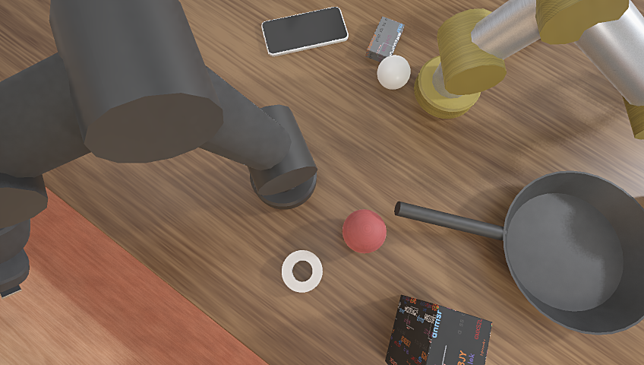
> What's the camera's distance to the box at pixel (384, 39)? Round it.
25 inches
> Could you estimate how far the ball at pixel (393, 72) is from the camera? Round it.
23 inches
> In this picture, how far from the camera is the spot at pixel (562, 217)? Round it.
22 inches
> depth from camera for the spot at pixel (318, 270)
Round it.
21 inches
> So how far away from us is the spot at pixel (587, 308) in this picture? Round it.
21 inches
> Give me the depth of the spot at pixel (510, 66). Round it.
25 inches
